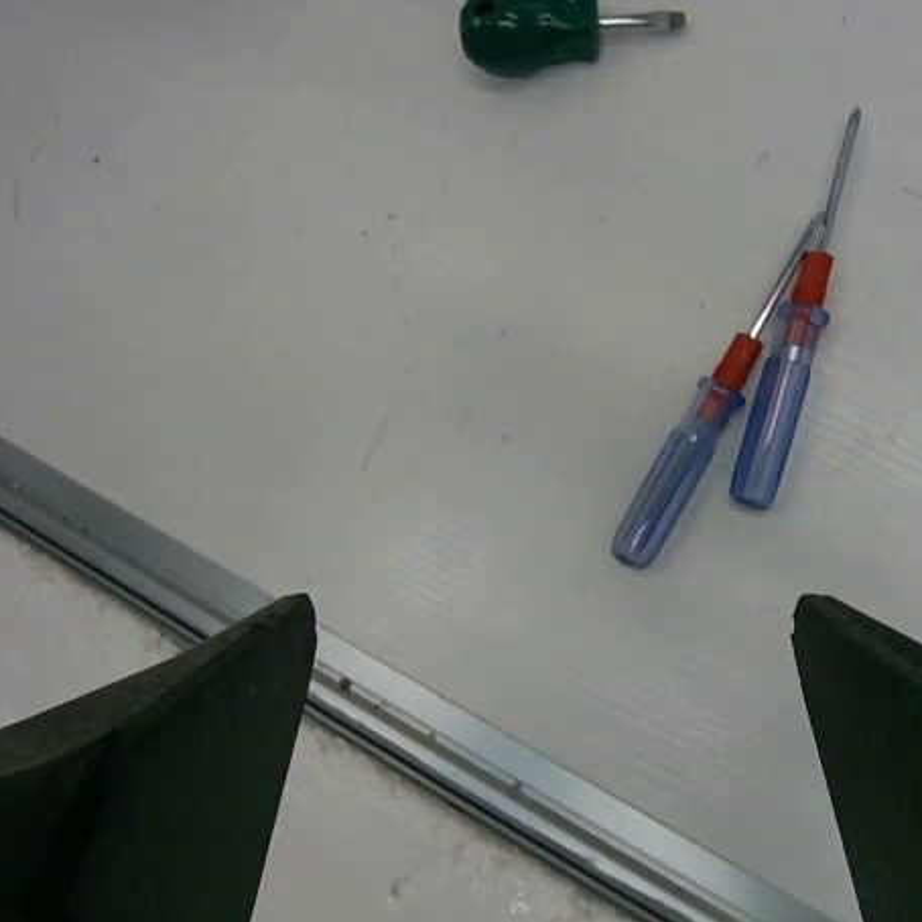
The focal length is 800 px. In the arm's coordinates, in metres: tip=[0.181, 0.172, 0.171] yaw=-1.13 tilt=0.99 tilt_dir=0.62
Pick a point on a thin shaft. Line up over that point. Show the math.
Thin shaft: at (855, 120)
Going straight down, the gripper lands at: (677, 601)
Error right in the picture ~ 0.079 m
Error up in the picture ~ 0.191 m
Picture right, in the arm's axes = (cos(yaw), sin(yaw)) = (cos(-1.13), sin(-1.13)) = (0.427, -0.904)
Picture up, in the arm's axes = (-sin(yaw), cos(yaw)) = (0.904, 0.427)
Move = error right * picture right + error up * picture up = 0.079 * (0.427, -0.904) + 0.191 * (0.904, 0.427) = (0.206, 0.010) m
Goal = tip + move = (0.181, 0.172) + (0.206, 0.010) = (0.387, 0.182) m
Length of the move = sqrt(0.206**2 + 0.010**2) = 0.206 m
Already lined up (within 0.02 m)? 0.206 >= 0.02, so no
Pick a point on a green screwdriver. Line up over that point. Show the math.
Green screwdriver: at (512, 39)
Going straight down, the gripper lands at: (677, 601)
Error right in the picture ~ -0.058 m
Error up in the picture ~ 0.238 m
Picture right, in the arm's axes = (cos(yaw), sin(yaw)) = (cos(-1.13), sin(-1.13)) = (0.427, -0.904)
Picture up, in the arm's axes = (-sin(yaw), cos(yaw)) = (0.904, 0.427)
Move = error right * picture right + error up * picture up = -0.058 * (0.427, -0.904) + 0.238 * (0.904, 0.427) = (0.190, 0.154) m
Goal = tip + move = (0.181, 0.172) + (0.190, 0.154) = (0.371, 0.326) m
Length of the move = sqrt(0.190**2 + 0.154**2) = 0.245 m
Already lined up (within 0.02 m)? 0.245 >= 0.02, so no
